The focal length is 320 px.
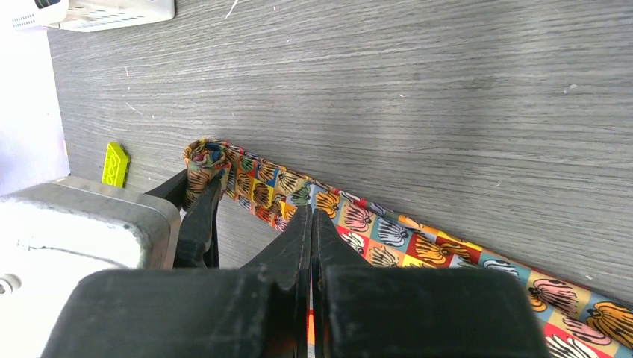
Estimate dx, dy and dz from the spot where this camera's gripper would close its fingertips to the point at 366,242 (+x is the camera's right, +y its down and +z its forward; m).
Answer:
(0.032, 0.020, 0.043)

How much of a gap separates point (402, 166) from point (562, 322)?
101mm

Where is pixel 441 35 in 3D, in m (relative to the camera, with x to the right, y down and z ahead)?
(0.060, -0.071, 0.157)

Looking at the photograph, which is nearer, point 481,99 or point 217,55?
point 481,99

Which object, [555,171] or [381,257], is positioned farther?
[381,257]

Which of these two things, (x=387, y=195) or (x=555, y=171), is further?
(x=387, y=195)

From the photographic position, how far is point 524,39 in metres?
0.138

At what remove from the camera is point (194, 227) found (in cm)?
18.0

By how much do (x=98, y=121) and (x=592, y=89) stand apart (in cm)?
49.9

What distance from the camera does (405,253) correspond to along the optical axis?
17.9 cm

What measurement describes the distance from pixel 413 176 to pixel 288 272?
0.397 feet

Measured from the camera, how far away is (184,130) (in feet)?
1.001

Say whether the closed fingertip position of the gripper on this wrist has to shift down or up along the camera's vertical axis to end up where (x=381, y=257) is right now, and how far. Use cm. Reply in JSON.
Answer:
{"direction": "down", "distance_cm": 2.8}

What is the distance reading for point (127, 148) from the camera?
0.385 meters

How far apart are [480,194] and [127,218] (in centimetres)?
15.1

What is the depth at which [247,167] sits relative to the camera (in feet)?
0.812

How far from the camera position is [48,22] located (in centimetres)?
23.9

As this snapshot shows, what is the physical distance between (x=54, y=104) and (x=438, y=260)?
61.5 centimetres

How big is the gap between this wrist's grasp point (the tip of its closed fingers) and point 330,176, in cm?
6.7

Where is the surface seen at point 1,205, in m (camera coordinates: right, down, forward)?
(-0.078, 0.006, 0.078)

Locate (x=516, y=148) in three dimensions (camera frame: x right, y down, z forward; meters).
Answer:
(0.091, -0.014, 0.147)

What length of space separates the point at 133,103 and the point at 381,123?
0.300m

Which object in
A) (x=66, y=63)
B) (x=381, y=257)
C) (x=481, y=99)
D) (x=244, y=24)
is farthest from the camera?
(x=66, y=63)

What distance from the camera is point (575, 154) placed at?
13.5cm

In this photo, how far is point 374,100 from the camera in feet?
0.607

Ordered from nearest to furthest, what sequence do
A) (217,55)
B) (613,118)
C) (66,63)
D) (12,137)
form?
(613,118) < (217,55) < (66,63) < (12,137)

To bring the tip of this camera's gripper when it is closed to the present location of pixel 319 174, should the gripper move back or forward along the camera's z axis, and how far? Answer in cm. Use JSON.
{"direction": "forward", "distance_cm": 6.8}
